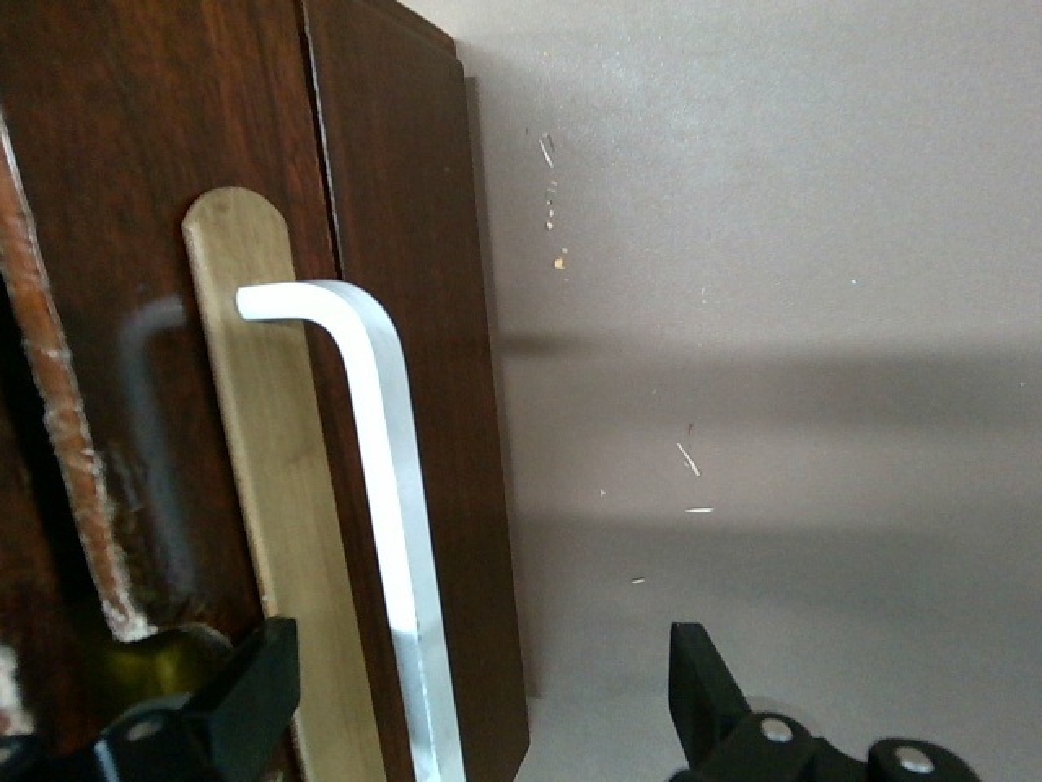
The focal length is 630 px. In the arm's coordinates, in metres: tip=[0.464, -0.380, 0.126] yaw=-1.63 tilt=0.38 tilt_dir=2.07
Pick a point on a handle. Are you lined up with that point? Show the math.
Handle: at (383, 456)
Going straight down, the gripper lands at: (598, 452)
Offset right in the picture ≈ -0.012 m
Offset up in the picture ≈ 0.057 m
Picture right, in the arm's axes = (cos(yaw), sin(yaw)) = (cos(-1.63), sin(-1.63)) = (-0.059, -0.998)
Picture up, in the arm's axes = (-sin(yaw), cos(yaw)) = (0.998, -0.059)
Move = offset right × picture right + offset up × picture up = -0.012 × (-0.059, -0.998) + 0.057 × (0.998, -0.059) = (0.058, 0.009) m
Goal = tip + move = (0.464, -0.380) + (0.058, 0.009) = (0.522, -0.371) m
Distance to move = √(0.058² + 0.009²) = 0.059 m
Lined up (within 0.02 m)? 0.059 ≥ 0.02, so no
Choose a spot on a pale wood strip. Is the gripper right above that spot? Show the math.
Pale wood strip: at (267, 422)
Going straight down, the gripper lands at: (598, 452)
Offset right in the picture ≈ -0.041 m
Offset up in the picture ≈ 0.063 m
Picture right, in the arm's axes = (cos(yaw), sin(yaw)) = (cos(-1.63), sin(-1.63)) = (-0.059, -0.998)
Picture up, in the arm's axes = (-sin(yaw), cos(yaw)) = (0.998, -0.059)
Move = offset right × picture right + offset up × picture up = -0.041 × (-0.059, -0.998) + 0.063 × (0.998, -0.059) = (0.065, 0.037) m
Goal = tip + move = (0.464, -0.380) + (0.065, 0.037) = (0.529, -0.343) m
Distance to move = √(0.065² + 0.037²) = 0.075 m
Lined up (within 0.02 m)? 0.075 ≥ 0.02, so no
